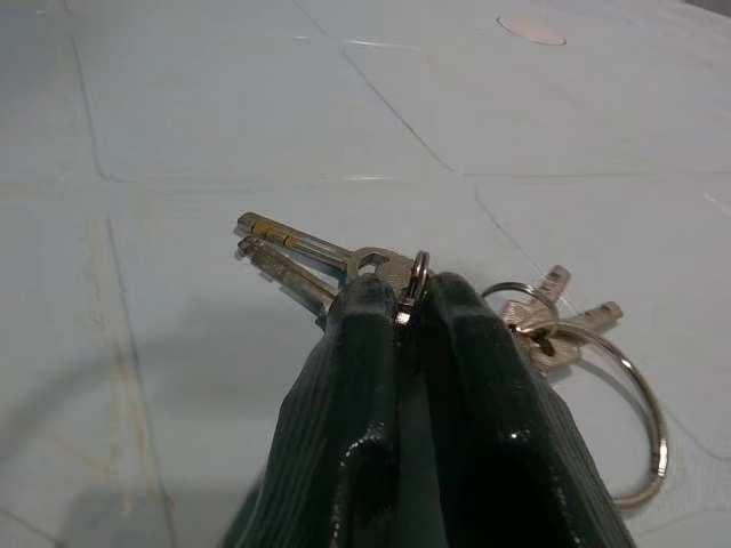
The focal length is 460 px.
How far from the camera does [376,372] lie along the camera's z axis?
67mm

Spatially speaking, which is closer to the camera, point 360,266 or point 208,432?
point 208,432

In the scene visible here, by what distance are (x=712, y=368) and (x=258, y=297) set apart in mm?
118

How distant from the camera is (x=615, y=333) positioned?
12.1cm

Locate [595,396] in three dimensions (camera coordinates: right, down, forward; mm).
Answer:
(54, 30, 108)

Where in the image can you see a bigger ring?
[623, 401]

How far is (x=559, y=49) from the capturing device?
0.281 meters

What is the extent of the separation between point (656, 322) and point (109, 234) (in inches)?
5.67

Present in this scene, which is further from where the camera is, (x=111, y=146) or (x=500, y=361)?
(x=111, y=146)

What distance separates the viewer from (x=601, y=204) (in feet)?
0.535

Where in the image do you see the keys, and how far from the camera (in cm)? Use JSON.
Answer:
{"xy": [331, 257], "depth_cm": 11.9}

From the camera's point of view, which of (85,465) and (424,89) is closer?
(85,465)

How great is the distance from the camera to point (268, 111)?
0.161m

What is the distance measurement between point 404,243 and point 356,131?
5.6cm

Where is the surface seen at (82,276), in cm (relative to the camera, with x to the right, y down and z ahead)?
(-6.1, 0.2, 10.0)

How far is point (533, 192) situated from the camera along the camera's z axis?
16.0 cm

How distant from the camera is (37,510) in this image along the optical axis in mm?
72

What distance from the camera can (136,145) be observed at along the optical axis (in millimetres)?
134
